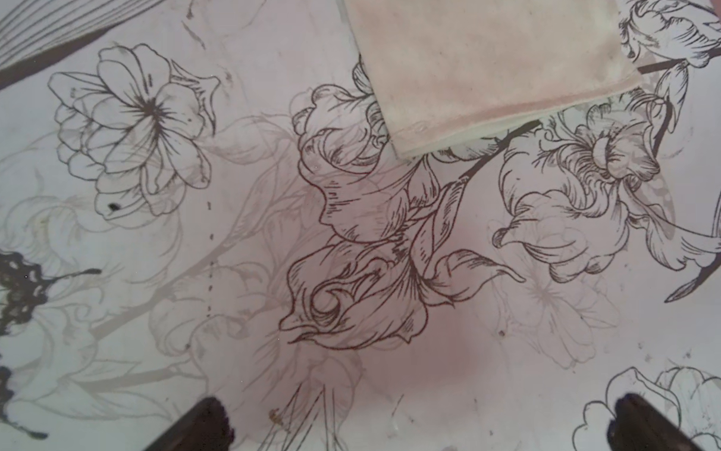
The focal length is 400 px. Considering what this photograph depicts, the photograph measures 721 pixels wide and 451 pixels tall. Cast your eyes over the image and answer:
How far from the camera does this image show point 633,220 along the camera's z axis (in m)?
0.173

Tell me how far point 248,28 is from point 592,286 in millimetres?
182

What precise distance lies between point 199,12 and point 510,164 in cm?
14.8

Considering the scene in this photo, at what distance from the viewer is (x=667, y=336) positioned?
0.533 feet

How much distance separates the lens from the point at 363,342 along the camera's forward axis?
0.154 m

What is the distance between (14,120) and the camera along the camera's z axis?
0.532 ft

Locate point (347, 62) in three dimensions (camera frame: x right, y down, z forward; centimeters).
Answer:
(-0.5, -6.8, 17.8)

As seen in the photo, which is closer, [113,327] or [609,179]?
[113,327]

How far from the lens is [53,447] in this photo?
0.469 ft

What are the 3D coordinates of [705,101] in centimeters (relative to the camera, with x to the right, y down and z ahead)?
(18.8, -6.2, 18.8)

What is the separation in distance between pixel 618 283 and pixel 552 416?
6.1 centimetres

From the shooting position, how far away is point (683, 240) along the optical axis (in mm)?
172

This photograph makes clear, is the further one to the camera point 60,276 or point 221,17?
point 221,17

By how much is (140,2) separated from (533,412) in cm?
22.2

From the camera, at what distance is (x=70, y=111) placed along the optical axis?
0.164 metres

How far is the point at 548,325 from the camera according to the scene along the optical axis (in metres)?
0.160

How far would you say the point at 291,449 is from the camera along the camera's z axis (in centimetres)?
14.6

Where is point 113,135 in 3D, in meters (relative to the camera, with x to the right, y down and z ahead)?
(-0.090, -0.032, 0.164)

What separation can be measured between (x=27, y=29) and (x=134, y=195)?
2.97 inches

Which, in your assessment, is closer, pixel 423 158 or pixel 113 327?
pixel 113 327

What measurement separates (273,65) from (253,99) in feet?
0.055
